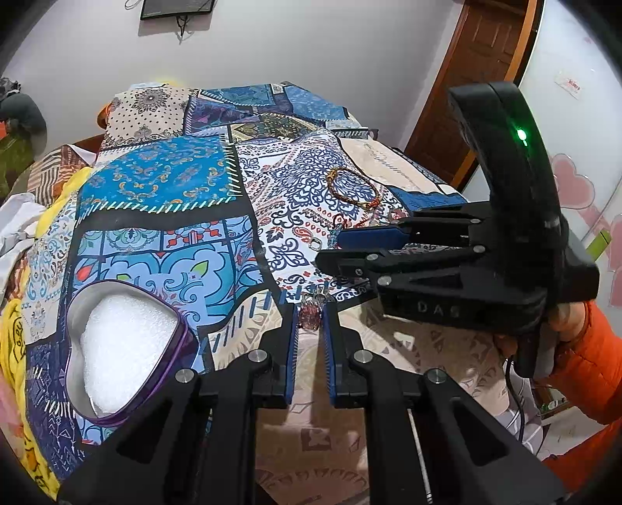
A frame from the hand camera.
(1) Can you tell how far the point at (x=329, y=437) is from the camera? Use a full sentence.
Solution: The point at (x=329, y=437) appears at a camera distance of 107 millimetres.
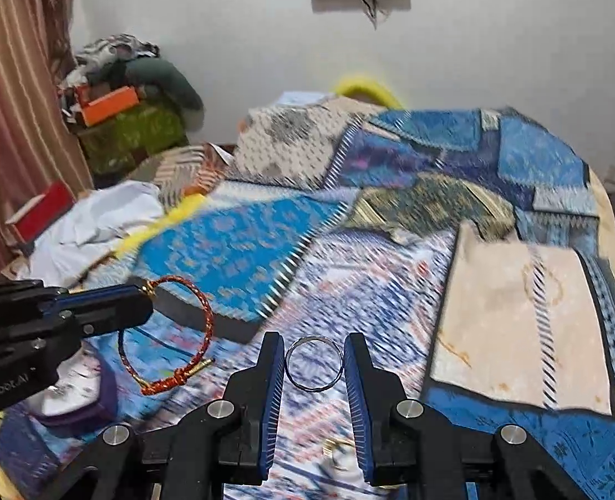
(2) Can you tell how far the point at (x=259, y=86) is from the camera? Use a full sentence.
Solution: The point at (x=259, y=86) appears at a camera distance of 1542 millimetres.
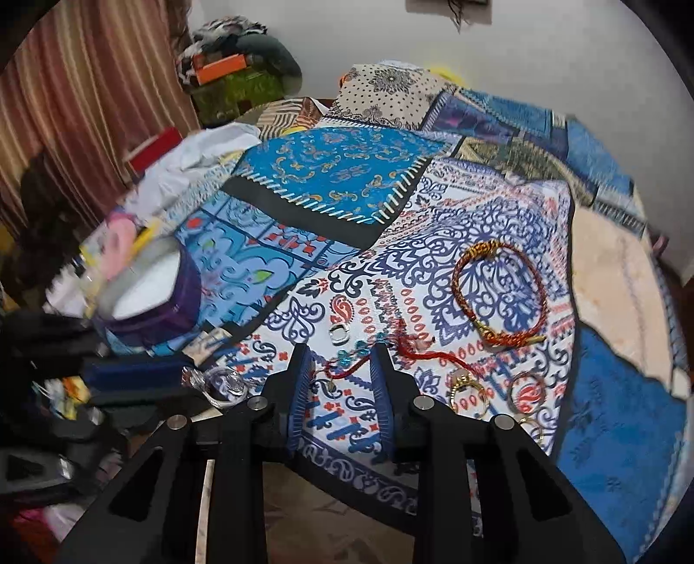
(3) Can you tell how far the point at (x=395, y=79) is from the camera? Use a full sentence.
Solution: The point at (x=395, y=79) appears at a camera distance of 460 millimetres.
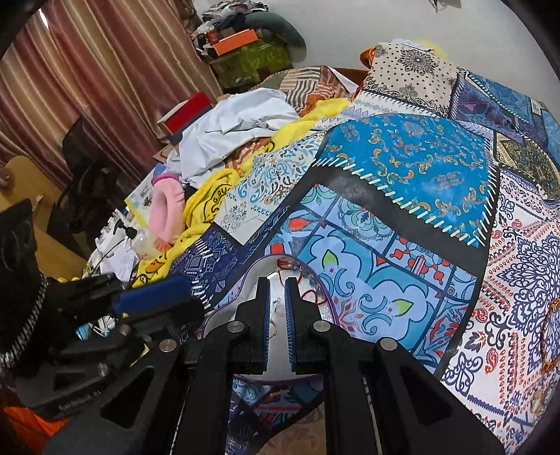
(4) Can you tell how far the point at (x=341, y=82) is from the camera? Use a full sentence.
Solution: The point at (x=341, y=82) appears at a camera distance of 712 millimetres.
